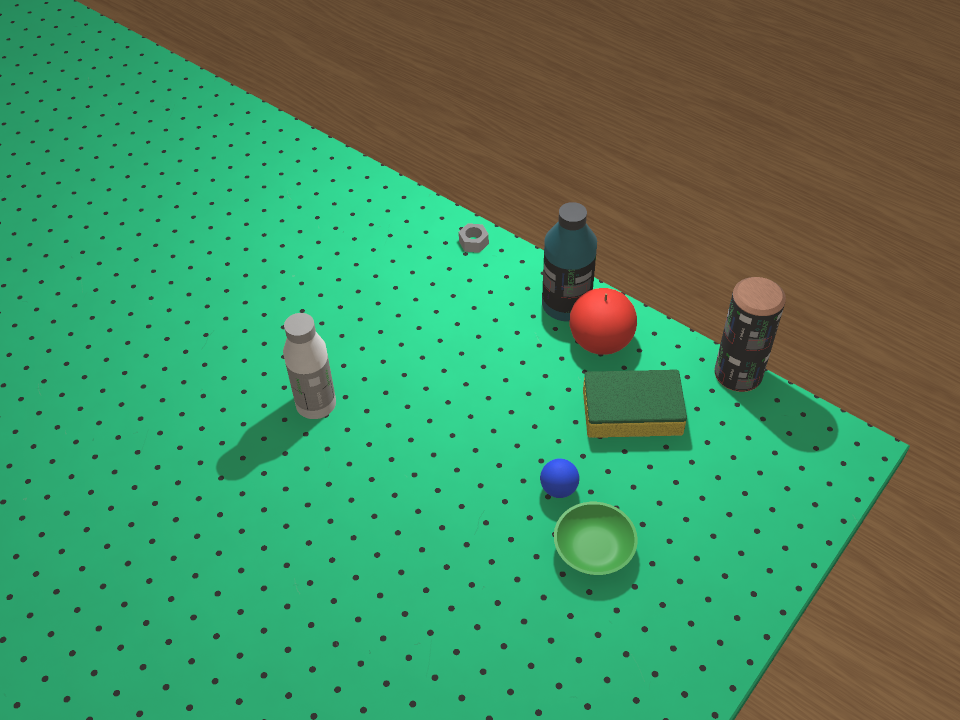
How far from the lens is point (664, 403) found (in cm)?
116.8

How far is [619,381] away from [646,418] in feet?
0.179

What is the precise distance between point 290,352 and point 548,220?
145.6cm

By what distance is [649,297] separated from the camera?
2.355 meters

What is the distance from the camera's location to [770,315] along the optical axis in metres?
1.115

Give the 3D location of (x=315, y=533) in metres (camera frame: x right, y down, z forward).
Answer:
(-0.165, 0.174, 1.112)

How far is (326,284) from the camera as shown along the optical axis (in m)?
1.326

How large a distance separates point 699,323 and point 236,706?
4.990ft

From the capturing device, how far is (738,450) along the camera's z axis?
3.831 ft

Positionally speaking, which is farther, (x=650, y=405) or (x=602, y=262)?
(x=602, y=262)

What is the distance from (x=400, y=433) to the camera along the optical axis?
1188 mm

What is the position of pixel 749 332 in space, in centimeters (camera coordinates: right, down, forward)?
(27.6, -2.8, 113.6)

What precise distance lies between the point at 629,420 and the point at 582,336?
0.116 meters

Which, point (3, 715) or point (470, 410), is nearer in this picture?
point (3, 715)

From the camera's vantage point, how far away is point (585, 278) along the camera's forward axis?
1235 mm

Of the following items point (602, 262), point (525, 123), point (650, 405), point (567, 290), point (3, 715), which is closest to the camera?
point (3, 715)

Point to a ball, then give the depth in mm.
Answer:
(559, 478), 1106 mm

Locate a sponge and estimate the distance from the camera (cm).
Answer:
[634, 403], 116.9 cm

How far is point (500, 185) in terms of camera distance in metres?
2.582
